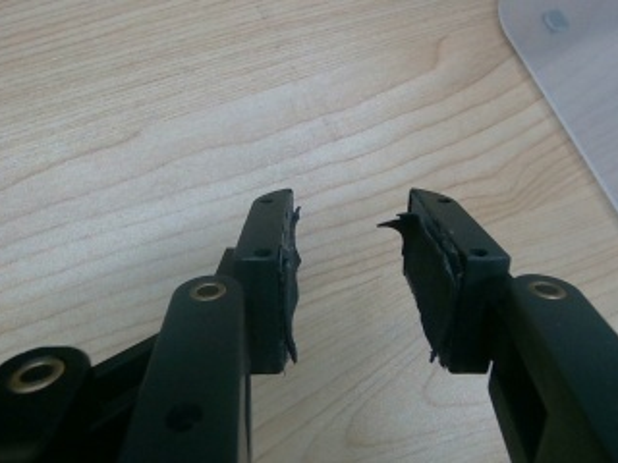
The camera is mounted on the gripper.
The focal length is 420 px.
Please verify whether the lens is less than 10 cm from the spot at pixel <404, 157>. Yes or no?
no
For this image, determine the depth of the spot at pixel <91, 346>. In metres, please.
0.138 m
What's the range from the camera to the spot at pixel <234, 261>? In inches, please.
3.2 in
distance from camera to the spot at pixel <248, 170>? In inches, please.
6.3 in
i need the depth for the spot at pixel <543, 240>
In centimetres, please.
16.1 cm
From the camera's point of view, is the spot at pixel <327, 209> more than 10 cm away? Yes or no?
yes
